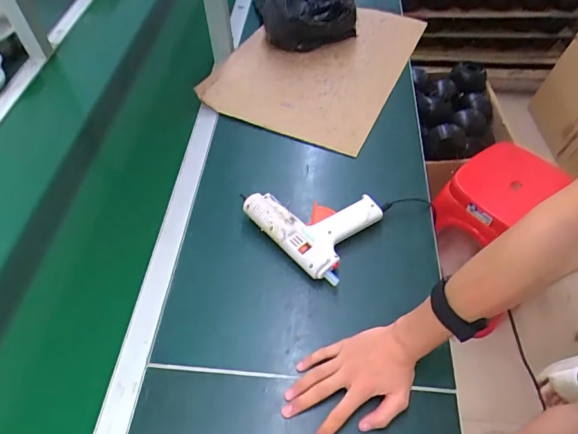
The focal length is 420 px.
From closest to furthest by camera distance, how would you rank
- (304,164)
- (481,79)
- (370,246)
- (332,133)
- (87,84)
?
(370,246)
(304,164)
(332,133)
(87,84)
(481,79)

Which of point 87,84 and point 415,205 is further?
point 87,84

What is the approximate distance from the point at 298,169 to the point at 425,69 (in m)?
1.264

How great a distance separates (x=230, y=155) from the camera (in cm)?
73.4

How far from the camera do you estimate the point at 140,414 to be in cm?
52.4

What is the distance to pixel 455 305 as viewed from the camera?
0.446 meters

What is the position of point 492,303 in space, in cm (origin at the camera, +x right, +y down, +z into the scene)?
(20.0, 8.5, 41.6)

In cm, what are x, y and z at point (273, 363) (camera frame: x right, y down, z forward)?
(-2.0, 19.2, 55.4)

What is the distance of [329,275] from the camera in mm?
606

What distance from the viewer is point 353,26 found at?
93.4 centimetres

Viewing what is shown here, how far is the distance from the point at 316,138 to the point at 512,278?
488 mm

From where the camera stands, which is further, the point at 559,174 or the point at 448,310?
the point at 559,174

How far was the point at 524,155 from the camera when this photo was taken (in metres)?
1.092

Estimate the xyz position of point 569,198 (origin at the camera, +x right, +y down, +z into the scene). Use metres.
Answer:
(0.226, -0.015, 0.341)

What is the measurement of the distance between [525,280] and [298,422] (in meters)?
0.303

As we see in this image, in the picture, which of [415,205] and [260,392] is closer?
[260,392]

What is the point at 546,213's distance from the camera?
351 millimetres

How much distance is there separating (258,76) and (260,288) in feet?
1.469

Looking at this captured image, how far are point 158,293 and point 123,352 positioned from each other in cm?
9.3

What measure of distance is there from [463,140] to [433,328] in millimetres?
965

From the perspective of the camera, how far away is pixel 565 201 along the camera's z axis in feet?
1.123

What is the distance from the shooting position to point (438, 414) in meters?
0.505

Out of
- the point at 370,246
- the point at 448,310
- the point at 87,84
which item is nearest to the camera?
the point at 448,310
